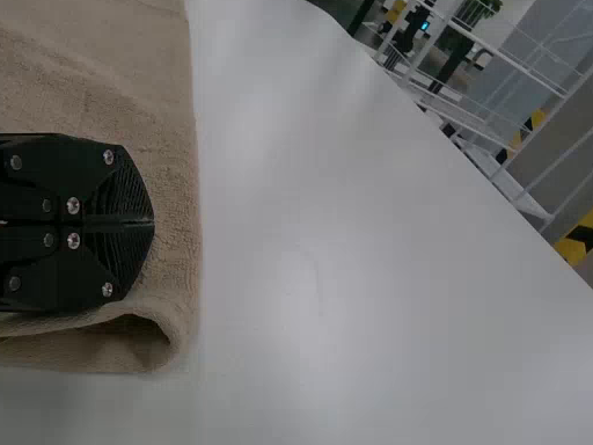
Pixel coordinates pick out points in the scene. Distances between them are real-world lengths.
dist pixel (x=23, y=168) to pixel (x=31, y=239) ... 0.8 in
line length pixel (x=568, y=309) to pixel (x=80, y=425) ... 15.9 in
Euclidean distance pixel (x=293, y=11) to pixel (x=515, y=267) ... 25.9 in
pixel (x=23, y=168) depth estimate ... 4.9 in
